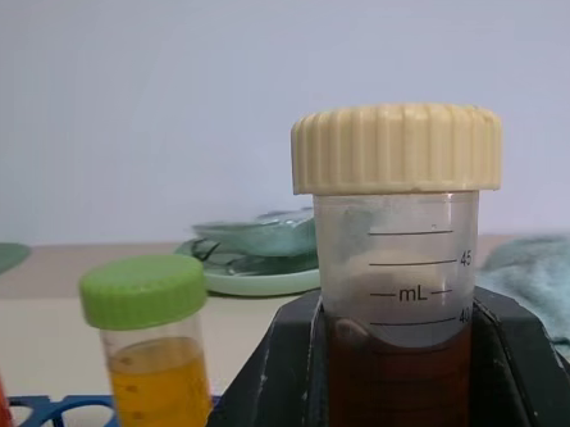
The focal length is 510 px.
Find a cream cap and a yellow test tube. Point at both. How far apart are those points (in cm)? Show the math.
Cream cap: pixel (416, 146), depth ≈ 7.0 cm
Yellow test tube: pixel (142, 301), depth ≈ 14.0 cm
Difference across the image ≈ 7.0 cm
Depth difference = 14.0 - 7.0 = 7.0 cm
Straight-line distance = sqrt(difference across the image^2 + depth difference^2) = sqrt(7.0^2 + 7.0^2) = 9.9 cm
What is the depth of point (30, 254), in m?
0.612
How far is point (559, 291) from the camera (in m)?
0.364
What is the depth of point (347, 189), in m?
0.074
